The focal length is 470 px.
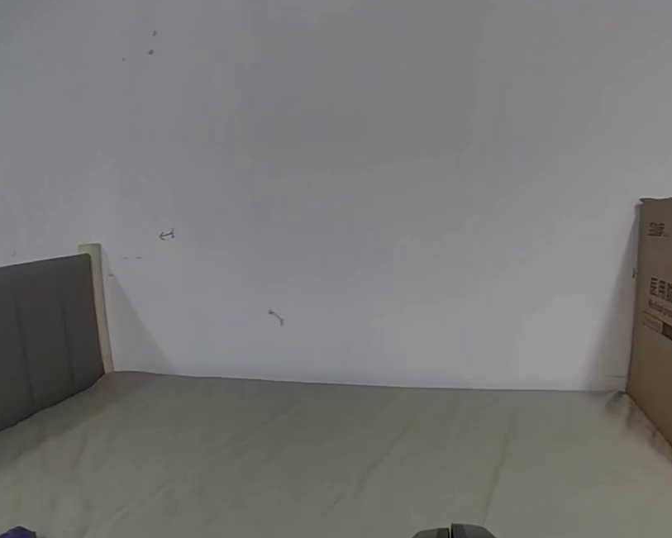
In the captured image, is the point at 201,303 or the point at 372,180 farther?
the point at 201,303

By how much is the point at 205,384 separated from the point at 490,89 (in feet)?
3.404

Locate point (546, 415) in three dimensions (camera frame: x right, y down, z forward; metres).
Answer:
(0.445, 0.313, 0.898)

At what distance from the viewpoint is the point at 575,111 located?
99.2 centimetres

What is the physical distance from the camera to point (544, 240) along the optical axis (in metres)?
1.046

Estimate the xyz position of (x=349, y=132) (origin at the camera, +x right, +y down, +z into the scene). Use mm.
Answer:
(23, -339, 1153)

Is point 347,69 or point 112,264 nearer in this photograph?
point 347,69

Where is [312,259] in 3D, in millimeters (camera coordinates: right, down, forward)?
(-62, -26, 1208)

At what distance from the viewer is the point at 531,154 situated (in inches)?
40.77

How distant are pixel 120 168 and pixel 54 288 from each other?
0.400 meters

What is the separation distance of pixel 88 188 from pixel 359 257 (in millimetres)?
912

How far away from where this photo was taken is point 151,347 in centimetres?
136.9

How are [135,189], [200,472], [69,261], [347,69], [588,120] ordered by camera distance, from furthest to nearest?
[135,189], [69,261], [347,69], [588,120], [200,472]

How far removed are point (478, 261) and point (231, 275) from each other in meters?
0.652

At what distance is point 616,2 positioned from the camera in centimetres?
92.6

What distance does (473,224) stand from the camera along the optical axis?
1.091 m

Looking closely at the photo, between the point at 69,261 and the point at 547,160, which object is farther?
the point at 69,261

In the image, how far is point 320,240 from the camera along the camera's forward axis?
119.7cm

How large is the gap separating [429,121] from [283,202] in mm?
416

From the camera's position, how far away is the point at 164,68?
1.285 m

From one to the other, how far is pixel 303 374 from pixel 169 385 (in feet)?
1.235

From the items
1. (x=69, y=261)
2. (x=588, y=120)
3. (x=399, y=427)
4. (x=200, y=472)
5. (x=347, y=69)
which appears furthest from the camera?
(x=69, y=261)

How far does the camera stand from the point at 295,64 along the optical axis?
117.6cm
